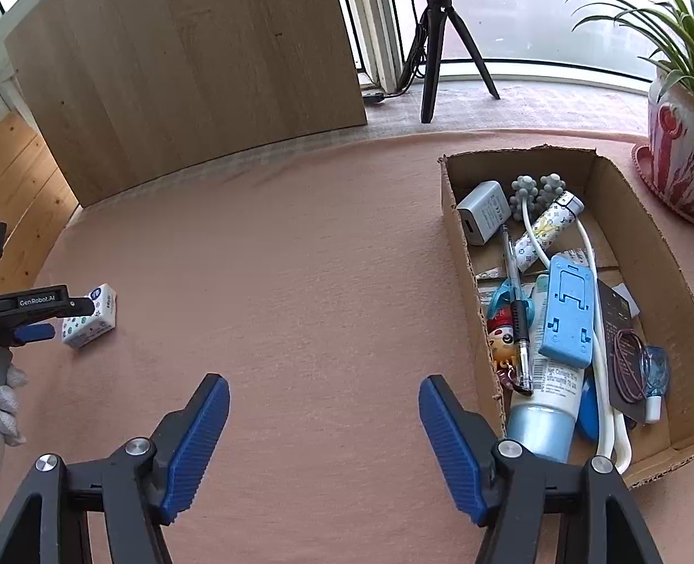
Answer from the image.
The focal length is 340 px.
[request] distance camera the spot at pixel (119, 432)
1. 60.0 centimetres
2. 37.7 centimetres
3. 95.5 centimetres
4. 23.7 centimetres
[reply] 4
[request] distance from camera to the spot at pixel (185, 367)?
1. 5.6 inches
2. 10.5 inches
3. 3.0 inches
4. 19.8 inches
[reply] 2
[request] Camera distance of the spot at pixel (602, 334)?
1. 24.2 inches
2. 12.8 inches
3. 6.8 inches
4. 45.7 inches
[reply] 3
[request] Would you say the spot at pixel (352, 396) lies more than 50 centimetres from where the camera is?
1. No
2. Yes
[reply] 1
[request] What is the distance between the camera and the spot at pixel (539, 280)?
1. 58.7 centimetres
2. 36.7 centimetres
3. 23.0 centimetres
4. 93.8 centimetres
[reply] 3
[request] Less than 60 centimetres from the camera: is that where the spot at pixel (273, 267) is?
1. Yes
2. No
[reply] 1
